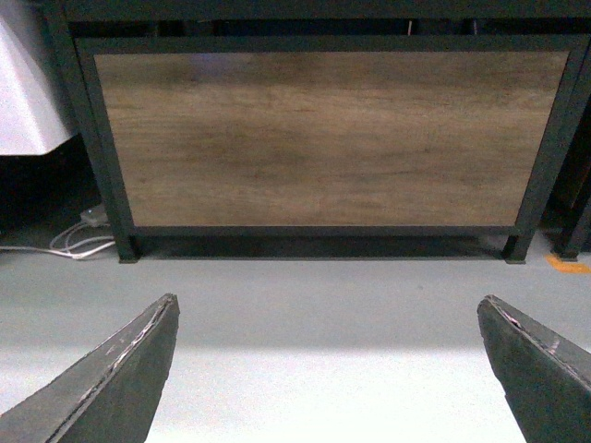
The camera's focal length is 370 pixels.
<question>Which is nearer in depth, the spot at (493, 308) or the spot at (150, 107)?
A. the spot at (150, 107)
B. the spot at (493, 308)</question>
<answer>B</answer>
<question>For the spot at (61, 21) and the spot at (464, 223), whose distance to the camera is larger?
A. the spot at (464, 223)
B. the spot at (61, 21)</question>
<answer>A</answer>
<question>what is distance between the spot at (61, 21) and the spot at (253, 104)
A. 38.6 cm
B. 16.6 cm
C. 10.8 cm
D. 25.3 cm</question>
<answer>A</answer>
